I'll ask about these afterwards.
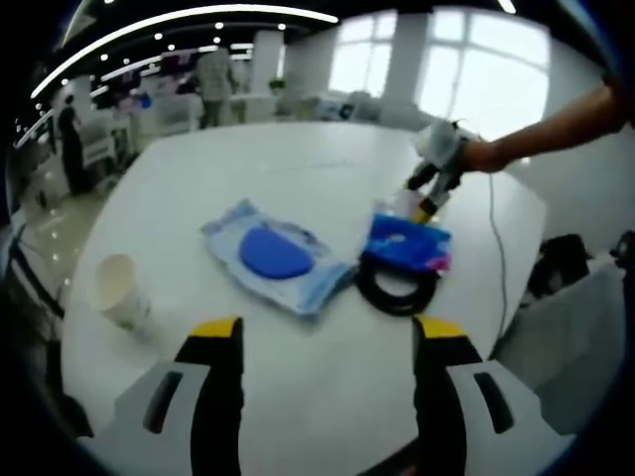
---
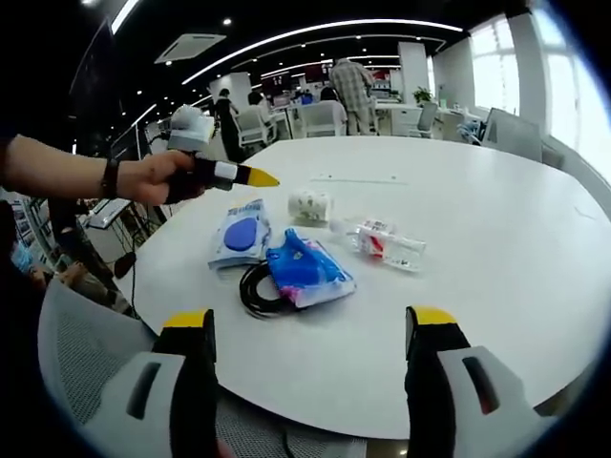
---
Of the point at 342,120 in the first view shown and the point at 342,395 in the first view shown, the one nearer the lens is the point at 342,395 in the first view shown.
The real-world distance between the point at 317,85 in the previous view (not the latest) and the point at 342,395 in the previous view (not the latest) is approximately 515.8 centimeters.
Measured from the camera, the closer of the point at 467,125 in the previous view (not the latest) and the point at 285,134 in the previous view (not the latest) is the point at 285,134 in the previous view (not the latest).
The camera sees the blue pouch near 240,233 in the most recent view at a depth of 41.8 centimeters.
